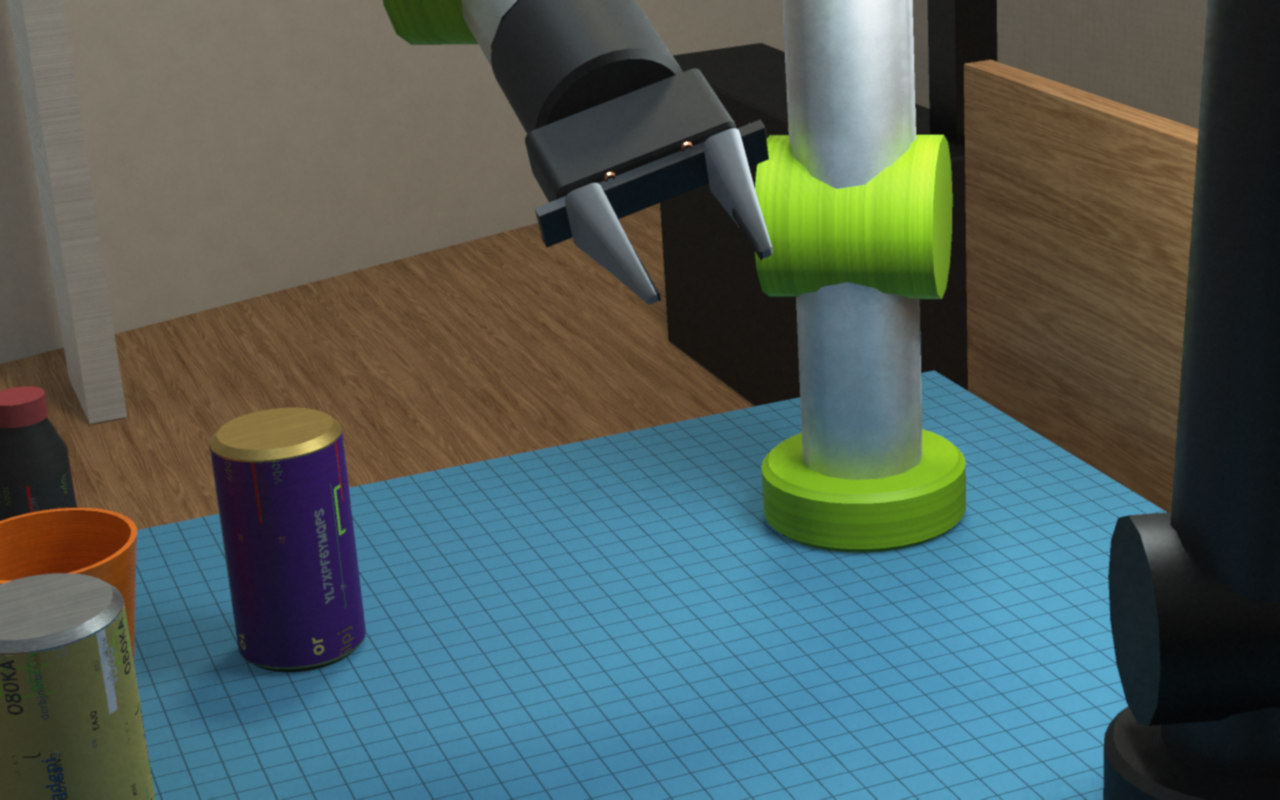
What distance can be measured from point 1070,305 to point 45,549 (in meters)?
0.629

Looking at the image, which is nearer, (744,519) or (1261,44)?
(1261,44)

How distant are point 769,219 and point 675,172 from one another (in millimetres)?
282

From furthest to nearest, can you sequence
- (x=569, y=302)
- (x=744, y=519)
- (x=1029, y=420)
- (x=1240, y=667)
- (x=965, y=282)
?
1. (x=569, y=302)
2. (x=965, y=282)
3. (x=1029, y=420)
4. (x=744, y=519)
5. (x=1240, y=667)

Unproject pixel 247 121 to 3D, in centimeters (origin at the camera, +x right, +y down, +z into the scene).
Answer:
(-68.6, -48.7, 387.4)

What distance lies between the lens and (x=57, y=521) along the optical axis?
3.702ft

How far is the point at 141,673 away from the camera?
1.135 meters

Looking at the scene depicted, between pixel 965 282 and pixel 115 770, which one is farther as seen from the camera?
pixel 965 282

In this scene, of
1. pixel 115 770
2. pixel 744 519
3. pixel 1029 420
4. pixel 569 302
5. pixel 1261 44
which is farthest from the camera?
pixel 569 302

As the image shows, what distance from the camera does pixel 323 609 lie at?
111.5 cm

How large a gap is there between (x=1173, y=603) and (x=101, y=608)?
1.470 feet

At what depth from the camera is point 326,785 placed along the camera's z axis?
3.335 feet

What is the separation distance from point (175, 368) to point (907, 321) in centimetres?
258.4

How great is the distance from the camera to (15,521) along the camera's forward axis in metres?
1.121

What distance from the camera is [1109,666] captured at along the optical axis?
3.530 ft

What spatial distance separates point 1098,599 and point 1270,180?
402 mm

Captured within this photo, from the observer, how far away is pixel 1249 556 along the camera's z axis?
862mm

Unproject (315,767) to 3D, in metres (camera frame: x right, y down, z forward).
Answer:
(-0.151, 0.171, 1.033)

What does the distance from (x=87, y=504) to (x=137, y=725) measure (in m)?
2.191

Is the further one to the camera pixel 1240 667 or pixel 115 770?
pixel 115 770

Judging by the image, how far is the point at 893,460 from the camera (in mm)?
1224

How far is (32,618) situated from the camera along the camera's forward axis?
3.103ft

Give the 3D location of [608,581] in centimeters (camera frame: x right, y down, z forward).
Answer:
(-1.7, 9.9, 120.4)
